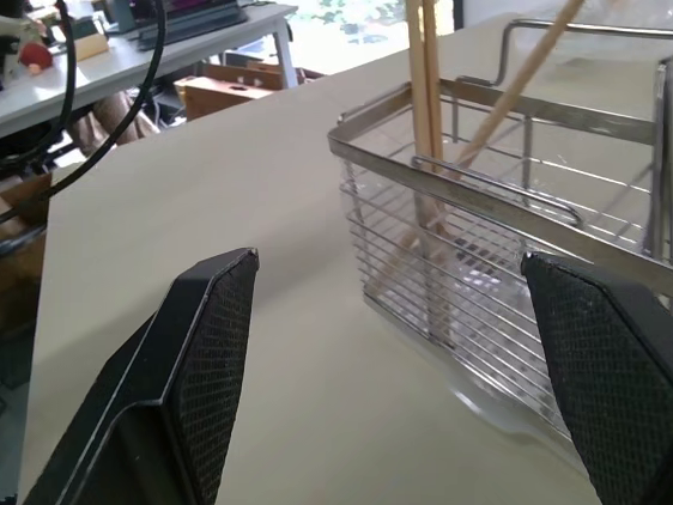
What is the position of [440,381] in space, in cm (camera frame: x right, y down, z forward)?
(6.0, 7.5, 28.1)

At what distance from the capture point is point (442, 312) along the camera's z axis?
268 millimetres

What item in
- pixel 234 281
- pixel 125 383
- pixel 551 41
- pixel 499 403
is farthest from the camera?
pixel 499 403

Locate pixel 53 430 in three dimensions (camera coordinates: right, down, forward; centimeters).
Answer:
(-18.8, 11.8, 30.7)

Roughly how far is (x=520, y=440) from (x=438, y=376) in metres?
0.056

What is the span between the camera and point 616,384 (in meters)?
0.070

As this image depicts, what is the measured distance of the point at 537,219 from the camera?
16.7cm

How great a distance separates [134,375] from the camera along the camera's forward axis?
0.061m

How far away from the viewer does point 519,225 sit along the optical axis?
0.175m

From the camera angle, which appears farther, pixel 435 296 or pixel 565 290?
pixel 435 296

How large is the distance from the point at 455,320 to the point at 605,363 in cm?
19.5

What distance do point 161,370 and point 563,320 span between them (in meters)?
0.069

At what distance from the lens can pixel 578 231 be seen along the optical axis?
0.515 ft

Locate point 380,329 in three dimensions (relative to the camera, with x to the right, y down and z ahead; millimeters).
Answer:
(29, 52, 320)

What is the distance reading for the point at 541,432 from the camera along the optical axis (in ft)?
0.789

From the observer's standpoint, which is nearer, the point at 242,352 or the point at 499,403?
the point at 242,352

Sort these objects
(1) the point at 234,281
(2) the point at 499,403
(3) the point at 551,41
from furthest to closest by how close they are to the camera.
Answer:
(2) the point at 499,403 > (3) the point at 551,41 > (1) the point at 234,281

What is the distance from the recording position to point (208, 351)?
7.0 cm

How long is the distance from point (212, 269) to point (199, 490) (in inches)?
1.37

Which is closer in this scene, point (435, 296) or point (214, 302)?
point (214, 302)

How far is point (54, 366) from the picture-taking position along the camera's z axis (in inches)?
13.83

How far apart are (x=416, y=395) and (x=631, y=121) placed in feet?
0.580
